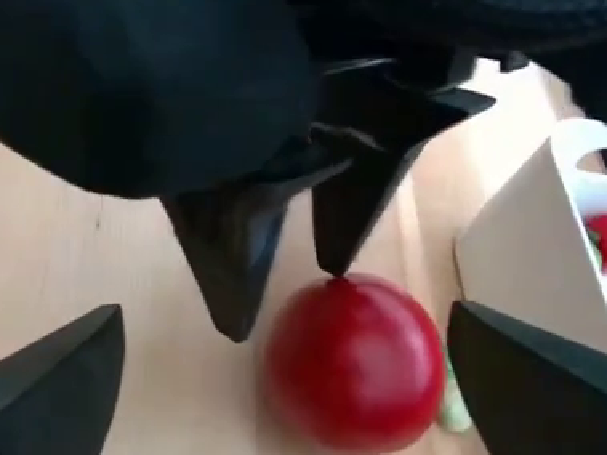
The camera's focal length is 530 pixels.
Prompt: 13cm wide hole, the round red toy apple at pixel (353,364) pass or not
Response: yes

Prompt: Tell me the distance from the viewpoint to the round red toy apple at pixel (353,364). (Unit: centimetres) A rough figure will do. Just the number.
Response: 18

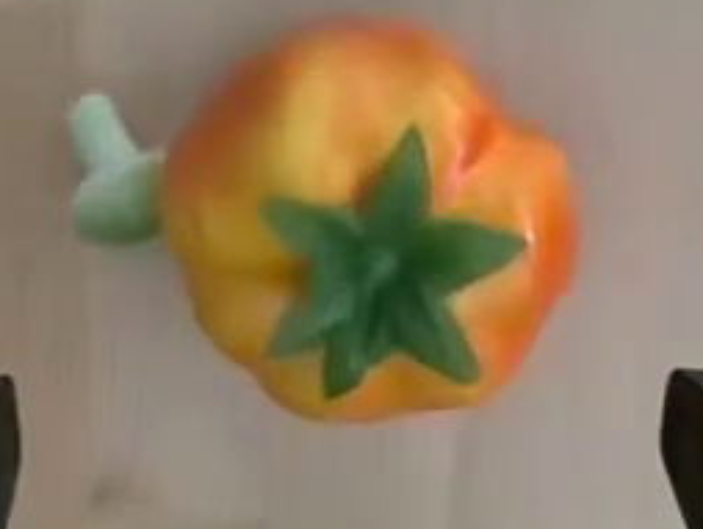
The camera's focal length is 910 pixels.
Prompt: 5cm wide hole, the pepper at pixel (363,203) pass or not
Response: no

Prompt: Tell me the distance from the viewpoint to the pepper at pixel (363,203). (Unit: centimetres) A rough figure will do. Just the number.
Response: 16

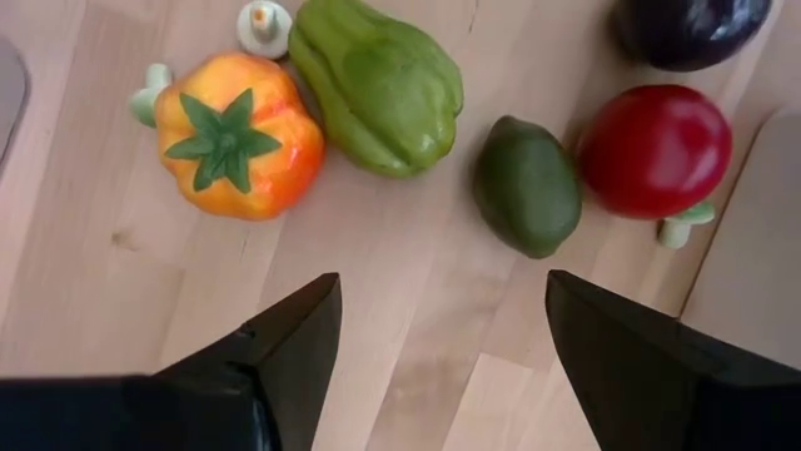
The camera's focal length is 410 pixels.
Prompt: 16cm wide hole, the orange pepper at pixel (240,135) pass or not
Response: yes

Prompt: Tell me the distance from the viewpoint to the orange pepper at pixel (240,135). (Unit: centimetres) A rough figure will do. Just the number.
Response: 18

